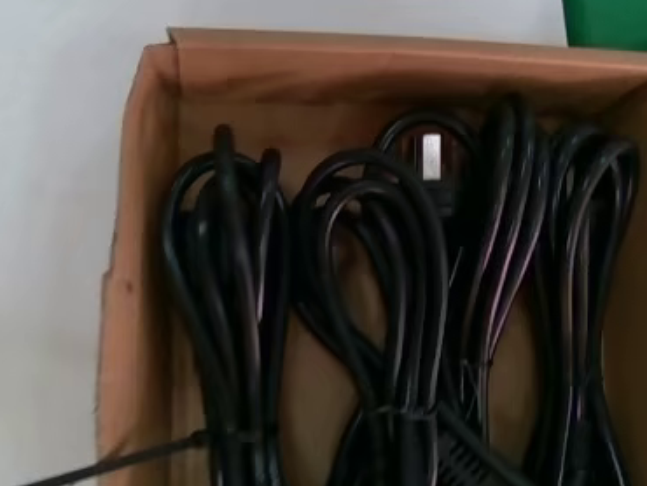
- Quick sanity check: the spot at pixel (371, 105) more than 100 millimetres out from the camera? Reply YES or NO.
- YES
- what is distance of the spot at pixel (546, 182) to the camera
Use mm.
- 249 millimetres
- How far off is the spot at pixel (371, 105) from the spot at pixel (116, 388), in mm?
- 145 millimetres
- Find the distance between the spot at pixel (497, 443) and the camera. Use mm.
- 269 millimetres
